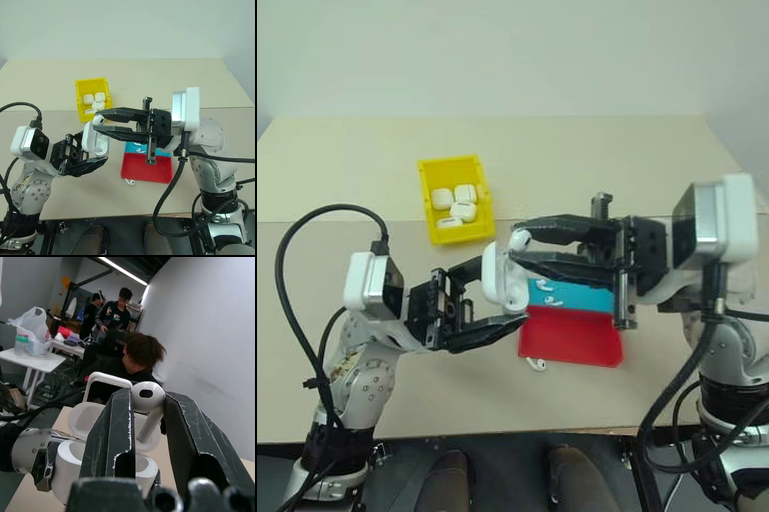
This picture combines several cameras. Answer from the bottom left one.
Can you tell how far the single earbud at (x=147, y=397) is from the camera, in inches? Around 3.9 inches.
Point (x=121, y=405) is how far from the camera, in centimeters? Its depth is about 7.7 centimeters.
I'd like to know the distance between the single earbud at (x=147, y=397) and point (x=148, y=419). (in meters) I'd say 0.019 meters.
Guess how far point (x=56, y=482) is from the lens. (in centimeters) Looks like 13.8 centimeters.
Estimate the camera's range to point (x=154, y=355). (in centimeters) Depth: 101.0 centimeters.
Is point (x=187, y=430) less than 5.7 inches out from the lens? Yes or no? Yes.
